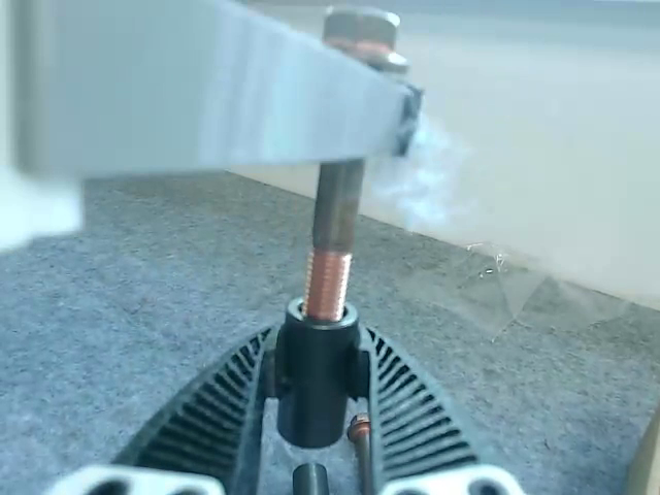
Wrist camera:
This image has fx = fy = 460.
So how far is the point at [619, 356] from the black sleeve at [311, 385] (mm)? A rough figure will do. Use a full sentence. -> The estimated distance from the black sleeve at [311, 385] to the point at [619, 356] is 327 mm.
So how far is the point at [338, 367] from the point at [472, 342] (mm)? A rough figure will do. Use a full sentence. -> The estimated distance from the point at [472, 342] to the point at [338, 367] is 267 mm.
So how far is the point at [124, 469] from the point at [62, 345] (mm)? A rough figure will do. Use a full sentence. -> The estimated distance from the point at [62, 345] to the point at [124, 469] is 312 mm.
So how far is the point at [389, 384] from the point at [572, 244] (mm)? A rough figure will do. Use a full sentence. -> The estimated distance from the point at [572, 244] to the point at [389, 384] is 408 mm.
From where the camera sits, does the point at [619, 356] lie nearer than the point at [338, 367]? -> No
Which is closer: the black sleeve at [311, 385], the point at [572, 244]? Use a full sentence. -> In this photo, of the black sleeve at [311, 385] and the point at [572, 244], the one closer to the camera is the black sleeve at [311, 385].
